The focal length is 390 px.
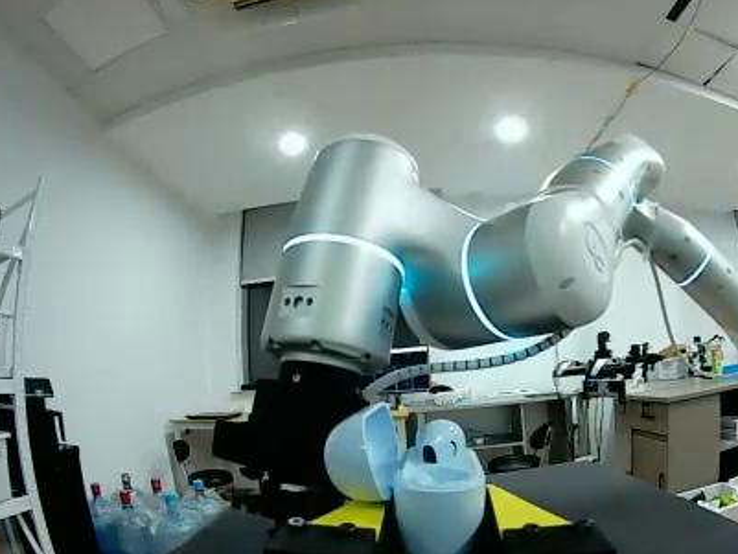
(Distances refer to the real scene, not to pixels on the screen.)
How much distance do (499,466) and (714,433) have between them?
45.97 inches

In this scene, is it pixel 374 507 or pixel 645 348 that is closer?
pixel 374 507

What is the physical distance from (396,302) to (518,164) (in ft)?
9.26

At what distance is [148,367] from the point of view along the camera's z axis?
2253 mm

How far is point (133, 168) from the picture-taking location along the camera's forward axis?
2.24 m

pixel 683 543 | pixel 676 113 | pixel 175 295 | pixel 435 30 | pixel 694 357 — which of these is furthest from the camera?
pixel 175 295

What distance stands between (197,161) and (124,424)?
5.757 feet

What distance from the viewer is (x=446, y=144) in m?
2.54

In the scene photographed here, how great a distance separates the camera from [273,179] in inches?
113.97

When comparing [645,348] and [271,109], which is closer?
[645,348]

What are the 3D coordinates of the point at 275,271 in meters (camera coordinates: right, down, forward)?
(-0.817, -0.064, 3.315)

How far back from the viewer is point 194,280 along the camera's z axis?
2995 millimetres

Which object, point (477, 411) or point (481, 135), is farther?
point (477, 411)

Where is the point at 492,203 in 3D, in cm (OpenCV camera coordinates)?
(103.3, -65.7, 318.8)

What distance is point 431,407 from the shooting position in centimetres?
230.8

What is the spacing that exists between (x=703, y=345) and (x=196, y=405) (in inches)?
150.05

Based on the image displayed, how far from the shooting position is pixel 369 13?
1525 mm

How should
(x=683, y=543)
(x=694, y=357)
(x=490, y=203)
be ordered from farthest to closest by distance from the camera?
1. (x=490, y=203)
2. (x=694, y=357)
3. (x=683, y=543)

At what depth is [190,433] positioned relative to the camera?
2648 mm

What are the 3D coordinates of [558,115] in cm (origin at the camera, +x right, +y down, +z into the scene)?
(113.3, -108.3, 210.6)

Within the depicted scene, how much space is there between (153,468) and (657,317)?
4053 mm

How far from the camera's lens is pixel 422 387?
8.529 feet

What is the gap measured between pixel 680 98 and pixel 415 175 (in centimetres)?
249.7
